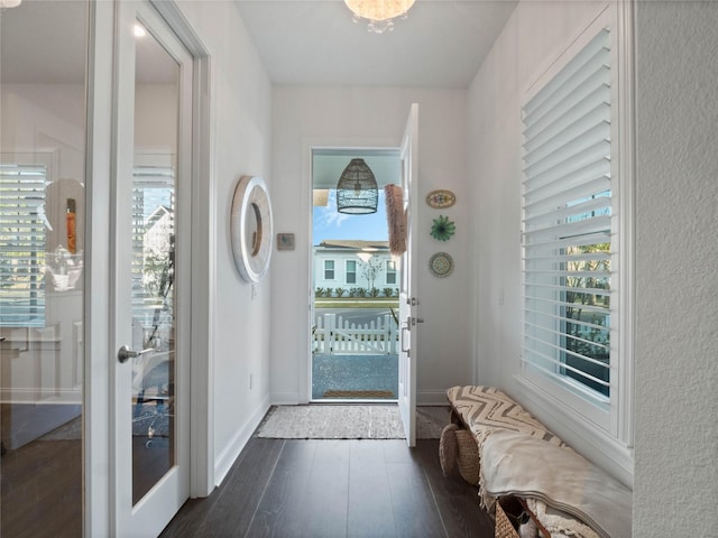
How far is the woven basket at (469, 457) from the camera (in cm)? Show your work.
Edge pixels: (467, 430), (469, 483)
Actual span ≈ 31.2 cm
Span in the image = √((469 − 467)² + (483 − 430)²) = 53 px
Focal length ≈ 390 px
Depth = focal length × actual span ÷ span in the image = 390 × 31.2 ÷ 53 = 229.6 cm
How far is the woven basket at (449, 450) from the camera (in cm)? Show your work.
Edge pixels: (448, 424), (448, 477)
Actual span ≈ 31.5 cm
Span in the image = 477 − 424 = 53 px
Depth = focal length × actual span ÷ span in the image = 390 × 31.5 ÷ 53 = 231.8 cm
